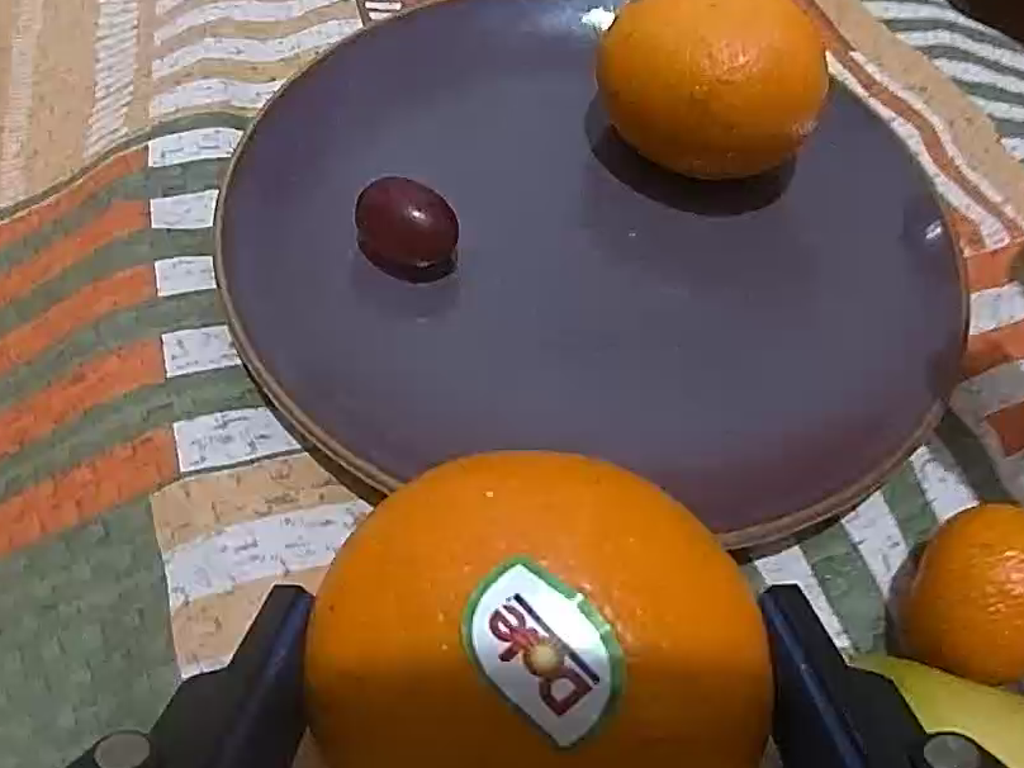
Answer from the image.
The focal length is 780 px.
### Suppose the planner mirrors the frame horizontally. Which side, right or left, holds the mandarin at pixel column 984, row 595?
Left.

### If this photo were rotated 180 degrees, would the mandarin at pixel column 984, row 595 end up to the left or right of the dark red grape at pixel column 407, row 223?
Left.

